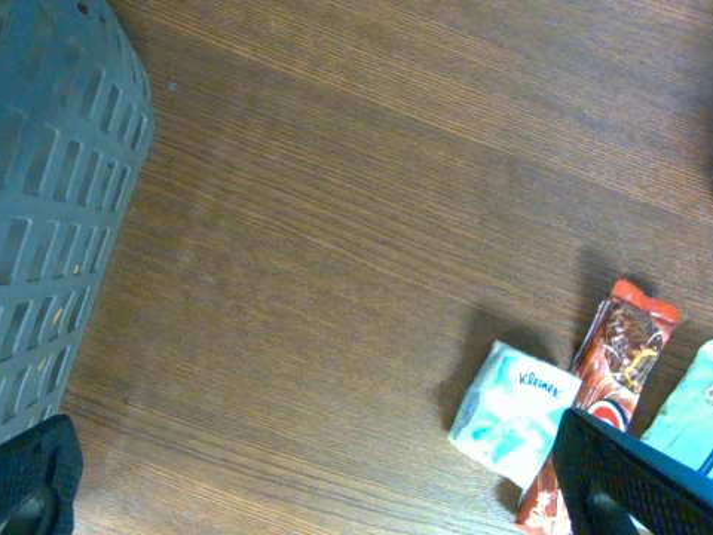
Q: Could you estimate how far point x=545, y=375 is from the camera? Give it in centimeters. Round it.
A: 30 cm.
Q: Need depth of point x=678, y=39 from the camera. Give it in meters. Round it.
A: 0.34 m.
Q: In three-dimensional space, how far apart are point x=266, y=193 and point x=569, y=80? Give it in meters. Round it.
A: 0.22 m.
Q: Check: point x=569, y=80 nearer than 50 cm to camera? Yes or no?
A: Yes.
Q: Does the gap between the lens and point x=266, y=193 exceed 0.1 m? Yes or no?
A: Yes.
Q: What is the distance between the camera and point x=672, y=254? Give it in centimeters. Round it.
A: 34 cm.
